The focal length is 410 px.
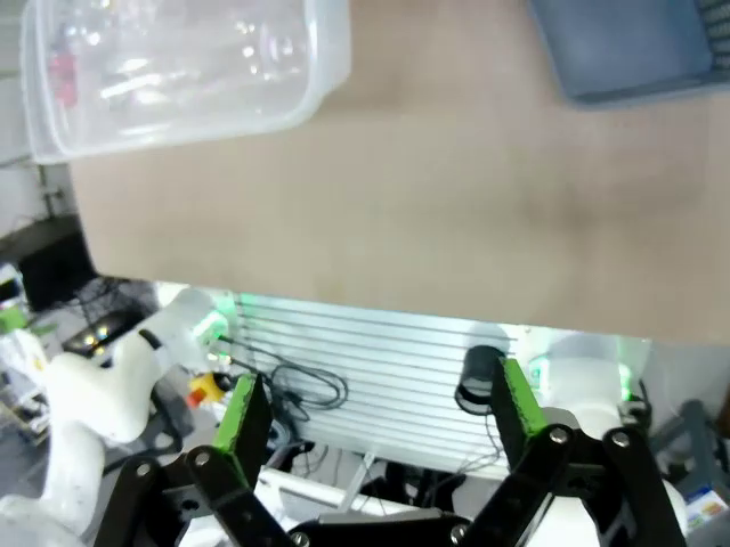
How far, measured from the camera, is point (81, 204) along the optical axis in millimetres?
737

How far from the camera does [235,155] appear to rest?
0.552 m

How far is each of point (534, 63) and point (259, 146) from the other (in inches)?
14.33

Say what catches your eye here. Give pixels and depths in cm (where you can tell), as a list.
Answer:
- bottle tub [321, 81]
- blue basket [621, 51]: 33.2 cm

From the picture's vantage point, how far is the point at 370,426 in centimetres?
89.0

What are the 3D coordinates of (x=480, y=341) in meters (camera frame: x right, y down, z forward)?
(0.203, 0.104, 0.706)

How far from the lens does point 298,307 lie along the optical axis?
810 mm

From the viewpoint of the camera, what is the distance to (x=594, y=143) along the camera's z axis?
1.271 ft

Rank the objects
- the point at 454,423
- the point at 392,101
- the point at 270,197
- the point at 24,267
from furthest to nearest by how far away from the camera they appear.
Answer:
1. the point at 24,267
2. the point at 454,423
3. the point at 270,197
4. the point at 392,101

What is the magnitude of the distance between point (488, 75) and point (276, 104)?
10.56 inches

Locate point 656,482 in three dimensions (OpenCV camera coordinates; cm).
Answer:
(7.0, 4.8, 7.4)

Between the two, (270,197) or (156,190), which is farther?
(156,190)

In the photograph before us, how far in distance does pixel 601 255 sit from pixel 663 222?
0.289ft

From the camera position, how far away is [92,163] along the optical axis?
0.672 m

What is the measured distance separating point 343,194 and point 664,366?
1.485 metres

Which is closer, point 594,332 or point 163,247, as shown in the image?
point 594,332

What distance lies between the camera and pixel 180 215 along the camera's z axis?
639 mm

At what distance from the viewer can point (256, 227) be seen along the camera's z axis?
0.594 metres
